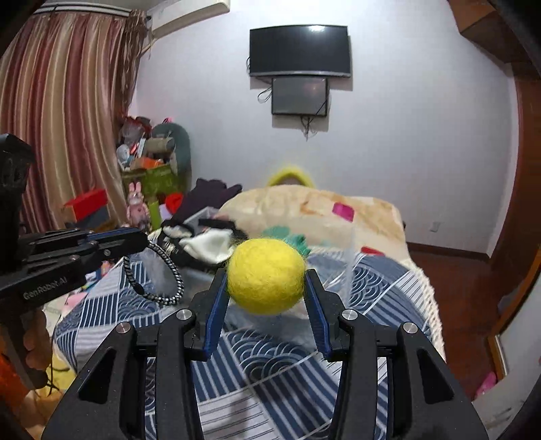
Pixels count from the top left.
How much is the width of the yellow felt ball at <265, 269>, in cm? 4.1
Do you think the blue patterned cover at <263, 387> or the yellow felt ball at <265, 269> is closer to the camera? yellow felt ball
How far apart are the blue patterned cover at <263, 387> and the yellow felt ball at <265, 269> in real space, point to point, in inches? 5.5
